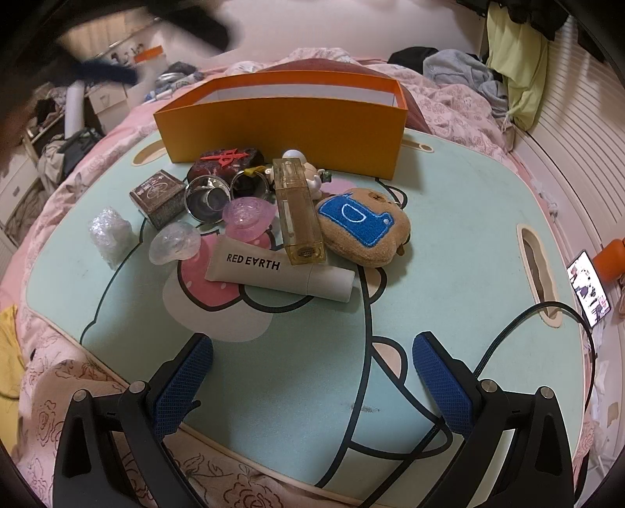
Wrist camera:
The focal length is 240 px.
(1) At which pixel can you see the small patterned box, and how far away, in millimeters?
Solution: (158, 197), 156 mm
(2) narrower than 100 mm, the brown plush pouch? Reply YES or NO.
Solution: YES
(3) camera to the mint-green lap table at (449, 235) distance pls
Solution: about 155 mm
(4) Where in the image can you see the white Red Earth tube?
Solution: (281, 274)
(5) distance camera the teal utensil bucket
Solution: no teal utensil bucket in view
